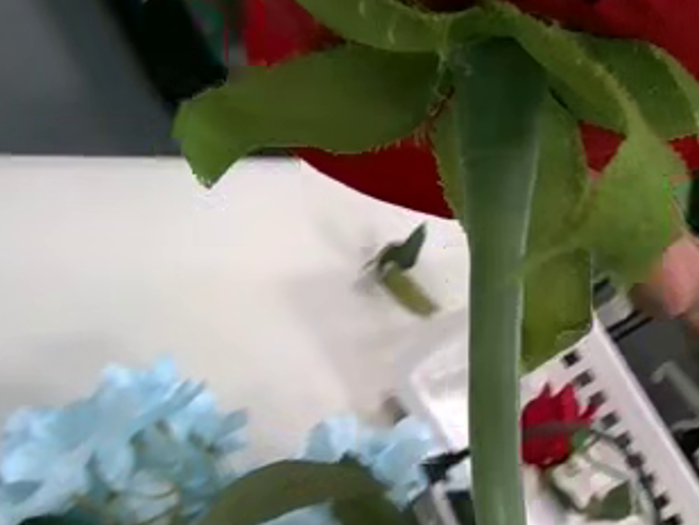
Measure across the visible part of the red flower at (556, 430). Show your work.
True size ≈ 7.2 cm
Edges: (556, 392), (556, 465)
Apparent size = 465 - 392 = 73 px
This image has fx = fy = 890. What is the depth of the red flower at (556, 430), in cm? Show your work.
Distance from the camera = focal length * true size / apparent size = 890 * 7.2 / 73 = 87.8 cm
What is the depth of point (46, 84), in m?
1.796
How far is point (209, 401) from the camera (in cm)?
45.1
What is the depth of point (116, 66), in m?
2.013
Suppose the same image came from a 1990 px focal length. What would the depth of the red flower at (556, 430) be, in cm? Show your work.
Distance from the camera = focal length * true size / apparent size = 1990 * 7.2 / 73 = 196.3 cm
